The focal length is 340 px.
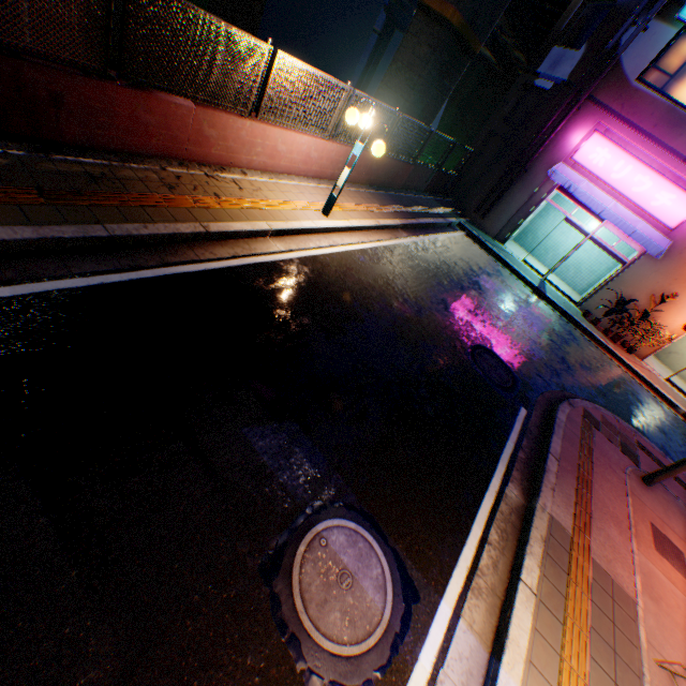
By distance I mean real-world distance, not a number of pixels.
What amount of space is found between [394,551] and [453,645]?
3.02 feet

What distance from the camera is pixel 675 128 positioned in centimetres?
1179

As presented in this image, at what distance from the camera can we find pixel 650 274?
1345 centimetres

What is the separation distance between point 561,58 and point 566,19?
2039mm

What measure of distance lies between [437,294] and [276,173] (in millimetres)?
4973

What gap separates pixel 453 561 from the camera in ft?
12.7

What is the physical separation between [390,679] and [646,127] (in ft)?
57.2

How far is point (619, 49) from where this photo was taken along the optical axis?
38.7ft

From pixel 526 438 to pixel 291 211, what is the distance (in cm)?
650

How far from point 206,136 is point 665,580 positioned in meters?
10.5

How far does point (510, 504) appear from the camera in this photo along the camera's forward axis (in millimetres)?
4941

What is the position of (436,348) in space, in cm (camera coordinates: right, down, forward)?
(190, 12, 694)

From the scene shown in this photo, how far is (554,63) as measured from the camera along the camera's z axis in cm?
1398

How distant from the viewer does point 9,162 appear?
4.27 meters

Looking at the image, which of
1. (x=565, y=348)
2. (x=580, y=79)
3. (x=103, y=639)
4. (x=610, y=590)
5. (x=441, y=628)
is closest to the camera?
(x=103, y=639)

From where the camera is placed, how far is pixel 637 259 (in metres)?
13.6

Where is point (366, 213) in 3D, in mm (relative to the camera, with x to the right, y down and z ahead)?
(647, -3627, 9633)

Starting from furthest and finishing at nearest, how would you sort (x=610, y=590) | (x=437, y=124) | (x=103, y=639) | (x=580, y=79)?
1. (x=437, y=124)
2. (x=580, y=79)
3. (x=610, y=590)
4. (x=103, y=639)

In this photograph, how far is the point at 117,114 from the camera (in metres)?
5.11

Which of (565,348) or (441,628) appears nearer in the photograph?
(441,628)

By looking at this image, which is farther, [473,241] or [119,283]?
[473,241]

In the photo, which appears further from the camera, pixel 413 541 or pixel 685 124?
pixel 685 124

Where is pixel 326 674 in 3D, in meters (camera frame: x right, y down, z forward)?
(-0.13, 2.57, 2.66)
